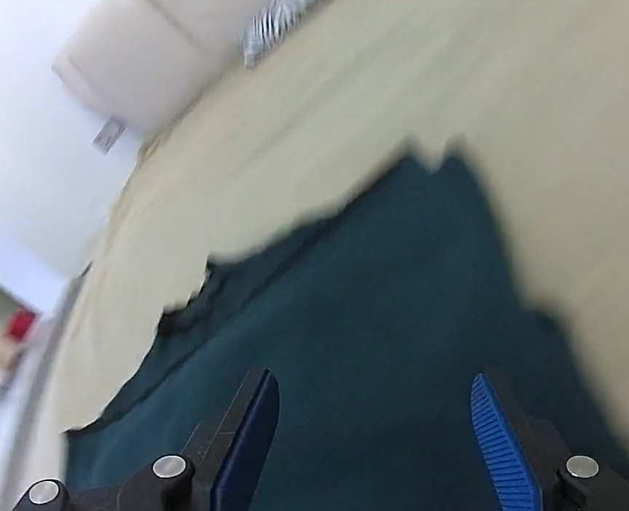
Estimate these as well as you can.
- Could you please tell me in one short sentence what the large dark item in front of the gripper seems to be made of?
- It seems to be made of soft fabric.
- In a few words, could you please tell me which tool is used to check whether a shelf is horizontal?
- A spirit level
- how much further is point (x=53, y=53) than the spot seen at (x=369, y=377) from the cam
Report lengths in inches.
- 51.2 in more distance.
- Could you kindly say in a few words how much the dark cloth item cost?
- Sorry, the photo can't tell me.
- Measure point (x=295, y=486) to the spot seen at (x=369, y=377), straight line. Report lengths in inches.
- Looks like 2.0 in.
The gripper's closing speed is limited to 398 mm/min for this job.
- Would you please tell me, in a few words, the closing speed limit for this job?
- 398 mm/min
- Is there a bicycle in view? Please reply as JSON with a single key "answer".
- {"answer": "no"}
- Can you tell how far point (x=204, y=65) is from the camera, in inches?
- Point (x=204, y=65) sits about 56.4 in away.
